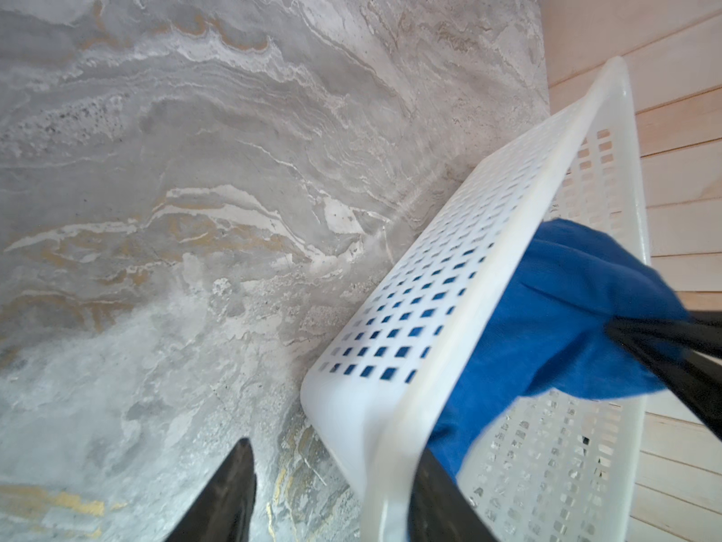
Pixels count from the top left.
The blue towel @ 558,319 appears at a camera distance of 0.216 metres.
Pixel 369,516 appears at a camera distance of 0.078 metres.
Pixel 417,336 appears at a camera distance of 0.120 metres.
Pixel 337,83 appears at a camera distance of 0.198 metres.
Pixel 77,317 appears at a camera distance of 0.107 metres.
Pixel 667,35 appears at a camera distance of 0.419 metres.
